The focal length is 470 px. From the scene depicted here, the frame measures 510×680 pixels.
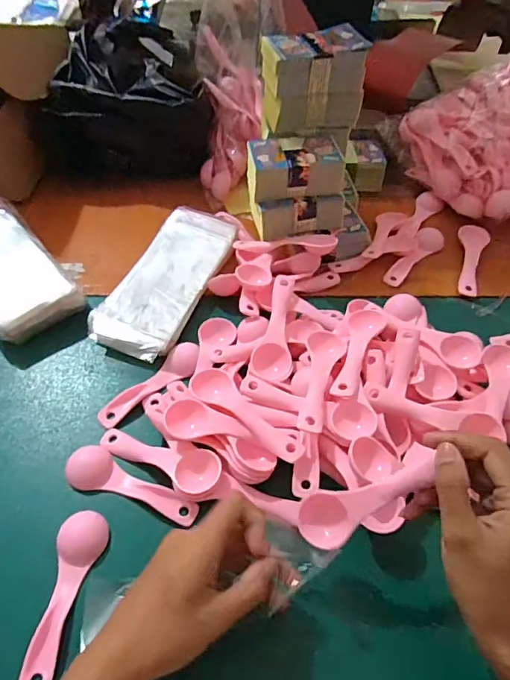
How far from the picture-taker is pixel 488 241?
0.563 meters

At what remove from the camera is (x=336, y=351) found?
42.5 centimetres

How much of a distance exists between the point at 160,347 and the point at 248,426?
0.120 m

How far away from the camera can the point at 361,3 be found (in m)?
0.792

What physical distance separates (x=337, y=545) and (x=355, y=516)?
0.073 feet

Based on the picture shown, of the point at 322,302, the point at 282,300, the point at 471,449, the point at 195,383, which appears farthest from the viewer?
the point at 322,302

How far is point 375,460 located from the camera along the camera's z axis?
361 millimetres

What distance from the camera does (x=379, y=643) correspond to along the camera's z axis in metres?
0.322

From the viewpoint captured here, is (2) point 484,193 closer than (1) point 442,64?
Yes

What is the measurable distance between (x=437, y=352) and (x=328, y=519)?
7.62 inches

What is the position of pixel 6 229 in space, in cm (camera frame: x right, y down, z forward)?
(-26.3, -11.7, 50.0)

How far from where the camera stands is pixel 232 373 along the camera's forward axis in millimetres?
424

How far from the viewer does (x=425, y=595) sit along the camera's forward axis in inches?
13.04

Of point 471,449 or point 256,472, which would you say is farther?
point 256,472

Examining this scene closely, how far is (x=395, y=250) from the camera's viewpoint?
54.7 centimetres

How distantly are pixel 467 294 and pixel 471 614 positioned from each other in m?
0.352

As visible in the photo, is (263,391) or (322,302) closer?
(263,391)

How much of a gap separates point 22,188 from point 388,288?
46.0cm

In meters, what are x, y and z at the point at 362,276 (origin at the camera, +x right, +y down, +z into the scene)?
(0.122, -0.071, 0.535)

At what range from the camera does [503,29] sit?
81.1cm

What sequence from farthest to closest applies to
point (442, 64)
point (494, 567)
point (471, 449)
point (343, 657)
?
1. point (442, 64)
2. point (343, 657)
3. point (471, 449)
4. point (494, 567)

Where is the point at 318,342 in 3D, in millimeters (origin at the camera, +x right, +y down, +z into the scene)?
(57, 2, 430)

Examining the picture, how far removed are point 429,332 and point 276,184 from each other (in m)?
0.211
